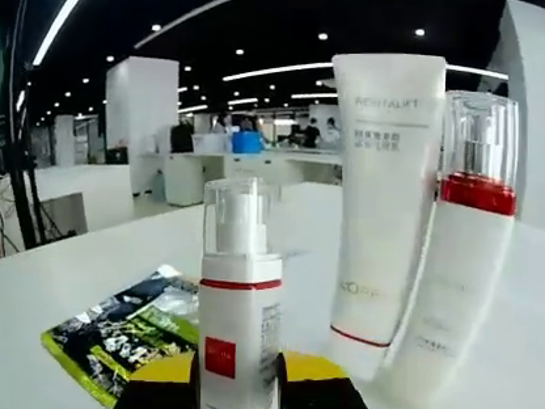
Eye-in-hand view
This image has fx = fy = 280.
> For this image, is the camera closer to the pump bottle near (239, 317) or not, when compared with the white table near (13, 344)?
yes
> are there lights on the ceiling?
yes, there are
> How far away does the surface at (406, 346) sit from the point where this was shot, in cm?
11.1 cm
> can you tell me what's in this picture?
some white skincare bottles, a white tube and a shiny green and black packet sit on a white table, with a gripper at the bottom and people in a big room behind.
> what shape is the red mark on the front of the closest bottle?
it's a square.
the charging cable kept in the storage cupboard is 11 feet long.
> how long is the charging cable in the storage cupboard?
the charging cable is 11 feet long.
